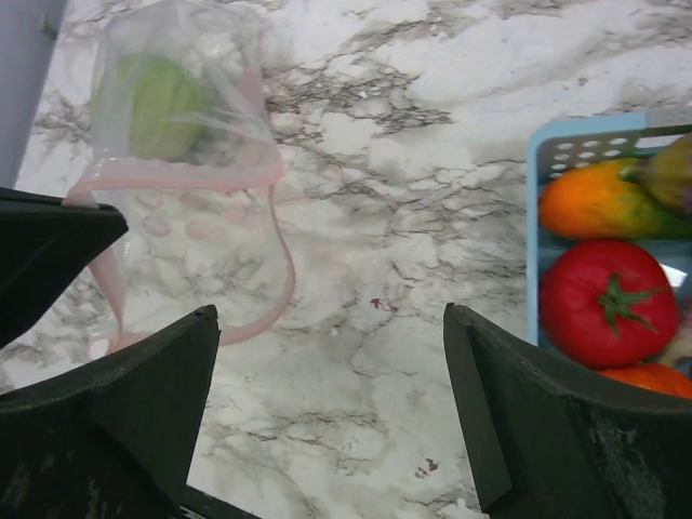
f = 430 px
- closer_to_gripper the green cabbage near column 169, row 92 vs the red tomato near column 607, row 297: red tomato
- hand lateral shift for the orange pumpkin near column 654, row 377 (millimetres): 176 to the right
- axial distance tip to the light-blue basket near column 566, row 145 (millimetres): 147
- the light-blue basket near column 566, row 145 left/right of gripper: right
- the orange pumpkin near column 654, row 377 ahead of fingertips along the tool axis (millimetres): 19
